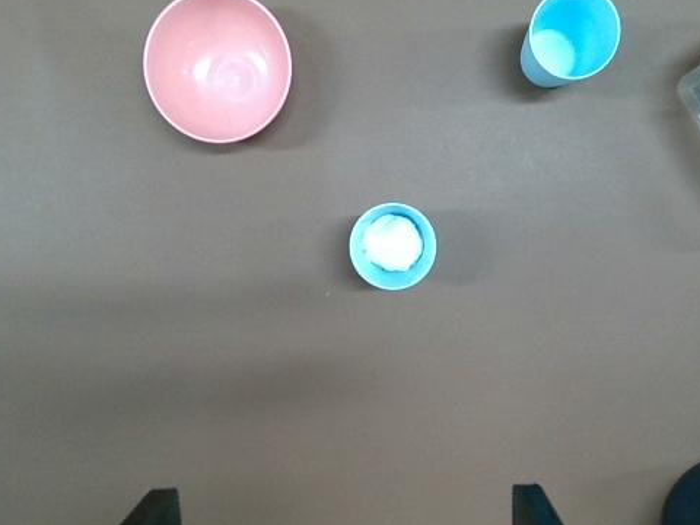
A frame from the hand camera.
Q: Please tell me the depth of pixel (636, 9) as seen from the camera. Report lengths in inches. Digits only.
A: 21.2
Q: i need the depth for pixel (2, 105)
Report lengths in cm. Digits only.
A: 59.7
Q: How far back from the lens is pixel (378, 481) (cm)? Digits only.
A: 60.5
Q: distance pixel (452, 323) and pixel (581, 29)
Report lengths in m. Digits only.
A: 0.308
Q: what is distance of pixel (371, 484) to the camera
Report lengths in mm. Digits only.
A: 605
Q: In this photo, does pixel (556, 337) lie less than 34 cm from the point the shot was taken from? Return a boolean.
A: false
